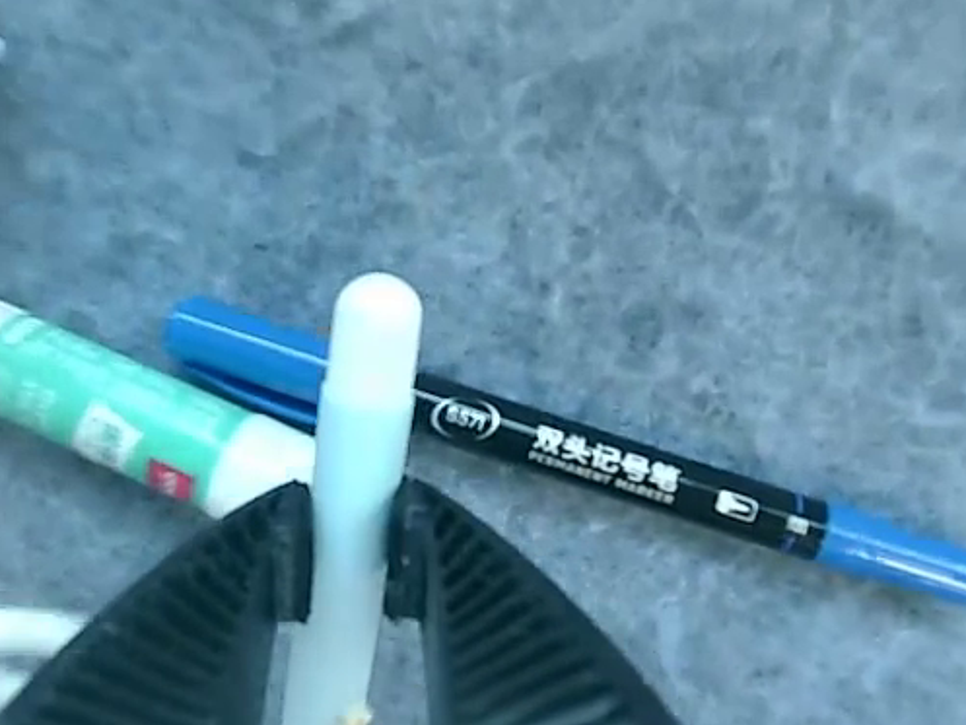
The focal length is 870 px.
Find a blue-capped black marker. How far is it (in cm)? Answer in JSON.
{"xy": [593, 461], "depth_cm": 14.3}
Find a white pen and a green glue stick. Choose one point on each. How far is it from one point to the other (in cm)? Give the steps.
White pen: pixel (354, 442), depth ≈ 12.0 cm
Green glue stick: pixel (96, 409), depth ≈ 15.0 cm
Difference in the image plane ≈ 4.6 cm
Depth difference = 15.0 - 12.0 = 3.0 cm
Straight-line distance = √(difference in the image plane² + depth difference²) = √(4.6² + 3.0²) = 5.5 cm
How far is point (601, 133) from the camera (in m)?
0.147
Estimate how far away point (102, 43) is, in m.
0.161
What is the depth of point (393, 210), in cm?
15.4
